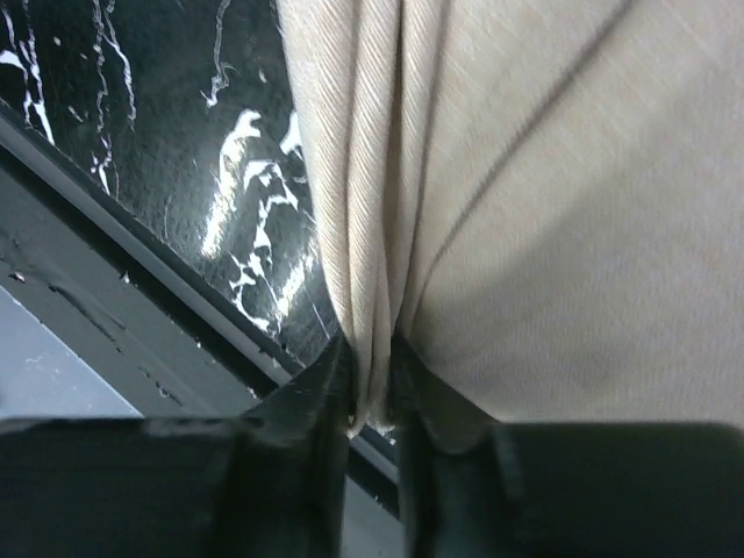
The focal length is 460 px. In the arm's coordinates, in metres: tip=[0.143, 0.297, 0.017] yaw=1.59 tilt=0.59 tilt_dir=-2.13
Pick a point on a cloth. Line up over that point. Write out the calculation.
Cloth: pixel (526, 163)
Spot straight below the gripper: (381, 331)
Error right in the picture ≈ 0.038 m
Error up in the picture ≈ 0.063 m
Picture right, in the arm's axes = (cos(yaw), sin(yaw)) = (cos(1.59), sin(1.59)) = (-0.019, 1.000)
Picture up, in the arm's axes = (-sin(yaw), cos(yaw)) = (-1.000, -0.019)
Move = error right × picture right + error up × picture up = 0.038 × (-0.019, 1.000) + 0.063 × (-1.000, -0.019) = (-0.064, 0.037) m
Target = tip + move = (0.143, 0.297) + (-0.064, 0.037) = (0.079, 0.334) m
Distance to move = √((-0.064)² + 0.037²) = 0.074 m
Lined up already (within 0.02 m)? 0.074 ≥ 0.02, so no
